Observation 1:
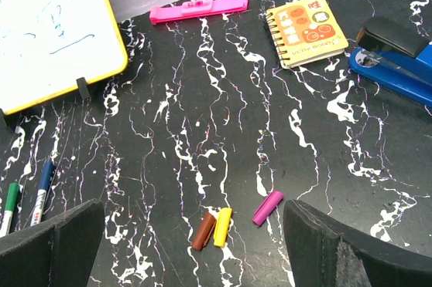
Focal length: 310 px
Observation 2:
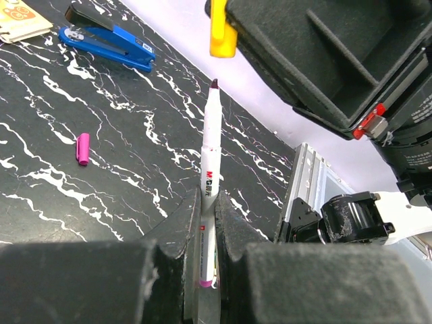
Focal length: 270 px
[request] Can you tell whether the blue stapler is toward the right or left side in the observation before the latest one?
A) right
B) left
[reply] A)
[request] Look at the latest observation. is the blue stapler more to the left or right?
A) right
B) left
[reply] B)
